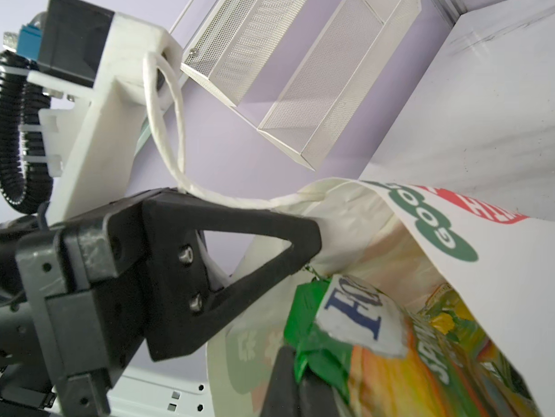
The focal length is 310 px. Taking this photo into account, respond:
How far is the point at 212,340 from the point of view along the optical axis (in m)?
0.168

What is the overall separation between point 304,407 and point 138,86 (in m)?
0.123

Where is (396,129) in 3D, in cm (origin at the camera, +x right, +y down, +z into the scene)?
(25.0, -15.7, 61.8)

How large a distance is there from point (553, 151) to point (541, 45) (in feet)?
0.637

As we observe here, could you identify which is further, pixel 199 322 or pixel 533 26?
pixel 533 26

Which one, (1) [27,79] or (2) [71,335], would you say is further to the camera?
(1) [27,79]

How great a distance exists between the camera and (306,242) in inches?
5.86

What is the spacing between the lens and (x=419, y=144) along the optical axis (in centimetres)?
54.1

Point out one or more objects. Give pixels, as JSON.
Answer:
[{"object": "green-yellow packet", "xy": [408, 369]}, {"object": "cord handle", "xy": [177, 142]}]

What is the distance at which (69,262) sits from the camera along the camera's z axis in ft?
0.349

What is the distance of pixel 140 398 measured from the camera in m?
0.351

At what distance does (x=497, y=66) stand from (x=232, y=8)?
17.94 inches

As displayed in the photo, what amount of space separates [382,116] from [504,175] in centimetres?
31.3

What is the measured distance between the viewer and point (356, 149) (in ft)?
2.143

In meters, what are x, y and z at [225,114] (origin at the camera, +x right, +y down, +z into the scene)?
(-0.095, -0.163, 0.559)

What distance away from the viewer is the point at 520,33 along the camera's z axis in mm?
469

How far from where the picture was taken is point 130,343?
0.415ft

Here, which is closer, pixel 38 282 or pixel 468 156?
pixel 38 282
